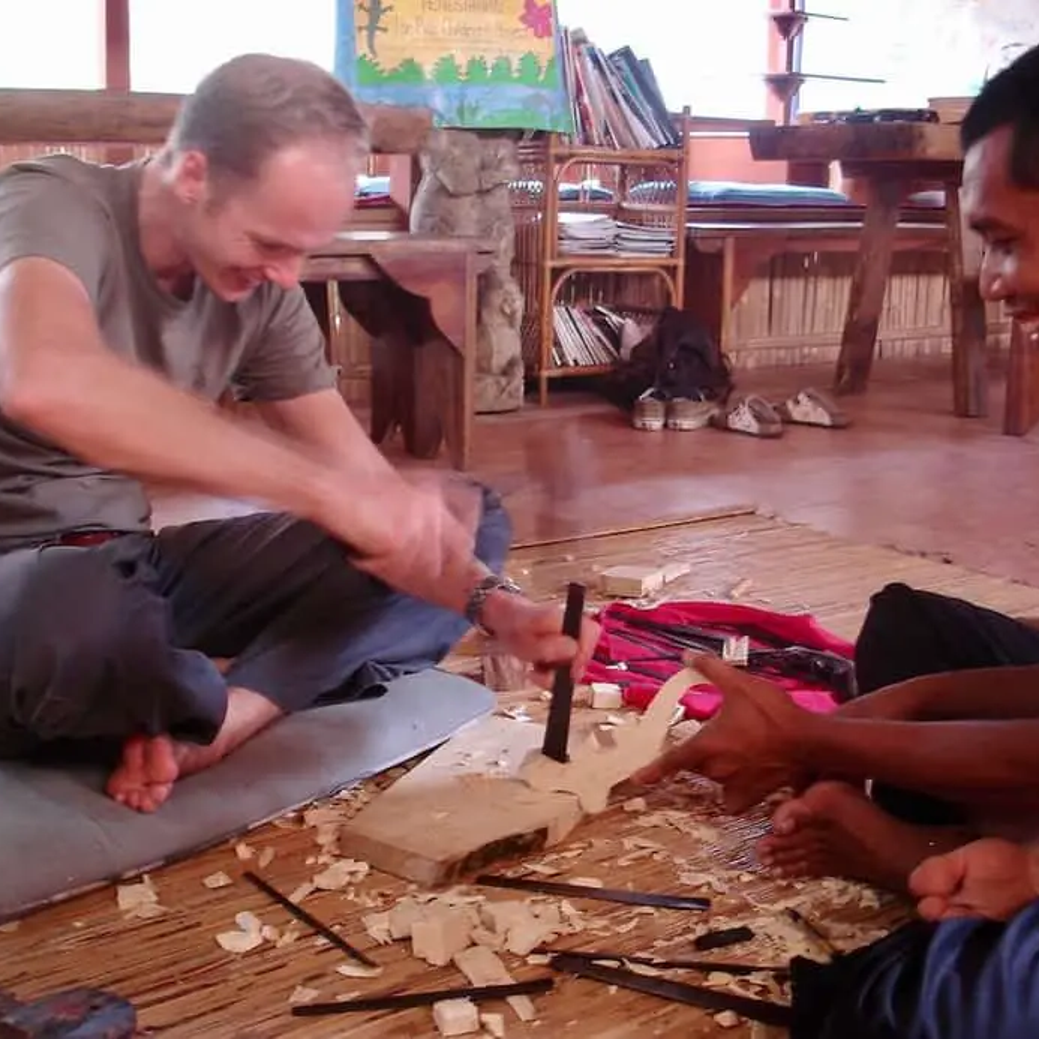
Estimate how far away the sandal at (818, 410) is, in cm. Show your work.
Edge pixels: (779, 408), (848, 417)
True size ≈ 22.6 cm
Apparent size = sqrt((848 - 779)^2 + (417 - 408)^2) = 70 px
Focal length ≈ 1560 px
Distance from the camera = focal length * true size / apparent size = 1560 * 22.6 / 70 = 503.7 cm
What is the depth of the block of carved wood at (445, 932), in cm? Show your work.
Edge pixels: (409, 932), (472, 932)
True size ≈ 6.3 cm
Apparent size = 472 - 409 = 63 px
Distance from the camera = focal length * true size / apparent size = 1560 * 6.3 / 63 = 156.0 cm
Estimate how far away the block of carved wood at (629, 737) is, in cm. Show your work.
Edge pixels: (524, 782), (704, 679)
True size ≈ 26.0 cm
Apparent size = sqrt((704 - 524)^2 + (782 - 679)^2) = 207 px
Distance from the camera = focal length * true size / apparent size = 1560 * 26.0 / 207 = 195.9 cm
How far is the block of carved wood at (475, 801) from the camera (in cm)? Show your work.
Edge pixels: (338, 845), (540, 743)
True size ≈ 26.4 cm
Apparent size = sqrt((540 - 338)^2 + (845 - 743)^2) = 226 px
Distance from the camera = focal length * true size / apparent size = 1560 * 26.4 / 226 = 182.2 cm
